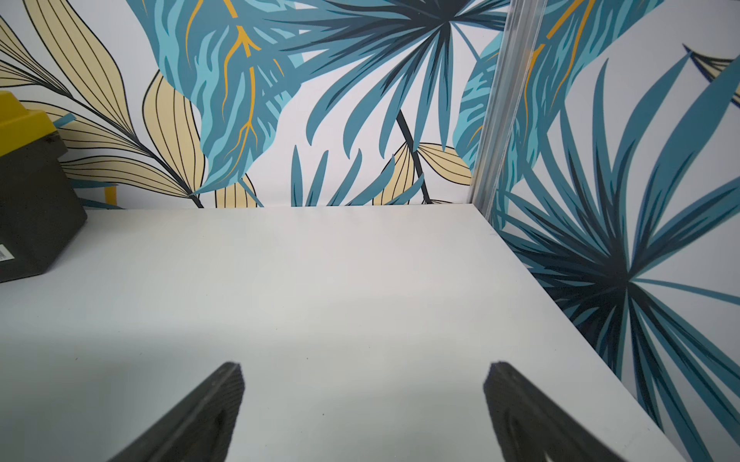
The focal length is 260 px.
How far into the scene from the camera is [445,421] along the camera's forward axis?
20.0cm

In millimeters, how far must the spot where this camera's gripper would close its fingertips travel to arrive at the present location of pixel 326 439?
137

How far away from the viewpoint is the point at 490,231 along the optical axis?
1.371 feet

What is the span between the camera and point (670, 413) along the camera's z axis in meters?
0.23

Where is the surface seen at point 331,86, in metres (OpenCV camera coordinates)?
(-0.053, -0.212, 0.419)

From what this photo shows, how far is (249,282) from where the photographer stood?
1.051 feet

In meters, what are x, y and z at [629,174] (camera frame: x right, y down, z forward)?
(0.263, -0.048, 0.257)

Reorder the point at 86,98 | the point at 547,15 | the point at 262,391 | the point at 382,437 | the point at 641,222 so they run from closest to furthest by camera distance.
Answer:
the point at 382,437 → the point at 262,391 → the point at 641,222 → the point at 547,15 → the point at 86,98

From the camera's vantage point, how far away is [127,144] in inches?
16.99

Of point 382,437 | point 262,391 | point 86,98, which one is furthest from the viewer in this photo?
point 86,98

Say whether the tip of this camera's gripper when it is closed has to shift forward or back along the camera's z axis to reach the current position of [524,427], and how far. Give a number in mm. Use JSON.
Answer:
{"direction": "back", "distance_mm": 19}

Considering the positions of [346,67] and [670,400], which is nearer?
[670,400]

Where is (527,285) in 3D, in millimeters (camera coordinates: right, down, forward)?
(202, 68, 320)

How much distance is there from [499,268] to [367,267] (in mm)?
176

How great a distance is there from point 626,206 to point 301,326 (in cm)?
34.8

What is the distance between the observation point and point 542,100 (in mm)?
368

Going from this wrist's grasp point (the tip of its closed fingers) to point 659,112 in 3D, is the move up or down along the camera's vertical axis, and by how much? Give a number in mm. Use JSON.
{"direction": "up", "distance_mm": 146}

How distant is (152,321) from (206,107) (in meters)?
0.31

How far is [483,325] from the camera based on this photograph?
0.27 meters

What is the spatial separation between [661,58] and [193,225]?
0.59 meters

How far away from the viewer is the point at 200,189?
47.7cm

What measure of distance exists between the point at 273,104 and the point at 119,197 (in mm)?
330

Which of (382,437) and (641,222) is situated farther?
(641,222)

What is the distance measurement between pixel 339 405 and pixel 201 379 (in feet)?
0.40

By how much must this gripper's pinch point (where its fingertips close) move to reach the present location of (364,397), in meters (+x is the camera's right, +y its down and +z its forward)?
(-0.001, 0.080, 0.118)

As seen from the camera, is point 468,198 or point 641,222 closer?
point 641,222

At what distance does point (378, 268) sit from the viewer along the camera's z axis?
0.34 m
